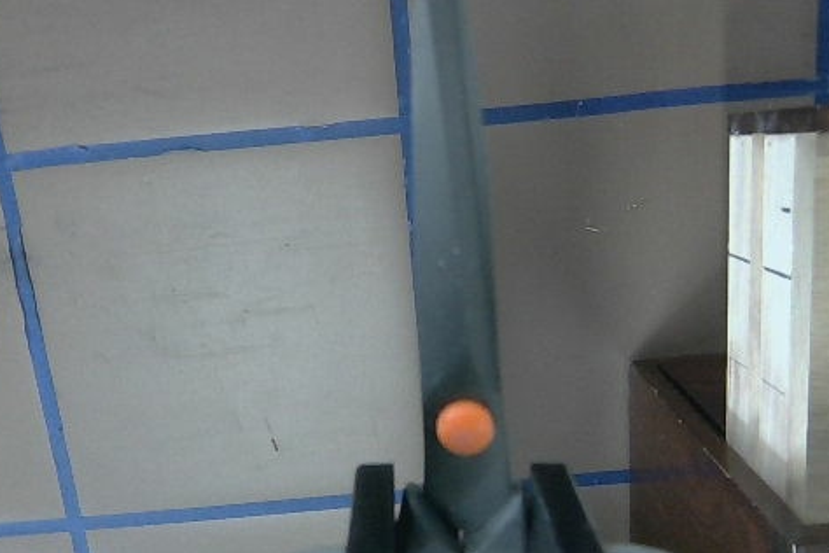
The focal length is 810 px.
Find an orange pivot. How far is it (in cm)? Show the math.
Position in the image: (466, 424)
Opposite edges: (436, 427), (494, 427)
Span in the image = 494 - 436 = 58 px
Actual span ≈ 1.0 cm
Depth = focal length · actual span / span in the image = 810 · 1.0 / 58 = 14.0 cm
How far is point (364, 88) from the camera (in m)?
0.469
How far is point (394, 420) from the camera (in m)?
0.516
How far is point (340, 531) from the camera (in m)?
0.535
